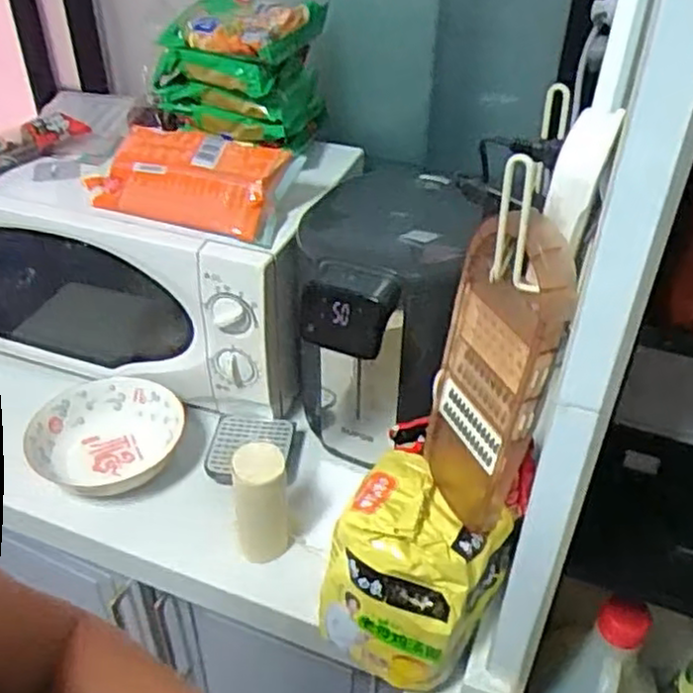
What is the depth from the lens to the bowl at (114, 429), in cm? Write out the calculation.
Edge pixels: (22, 437), (181, 437)
Real size parallel to the image plane ≈ 19.3 cm
Size in pixels = 181 - 22 = 159 px
Focal length ≈ 730 px
Depth = focal length * real size / size in pixels = 730 * 19.3 / 159 = 88.6 cm
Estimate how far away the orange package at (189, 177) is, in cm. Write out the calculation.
Edge pixels: (87, 176), (265, 216)
Real size parallel to the image plane ≈ 21.6 cm
Size in pixels = sqrt((265 - 87)^2 + (216 - 176)^2) = 182 px
Depth = focal length * real size / size in pixels = 730 * 21.6 / 182 = 86.6 cm
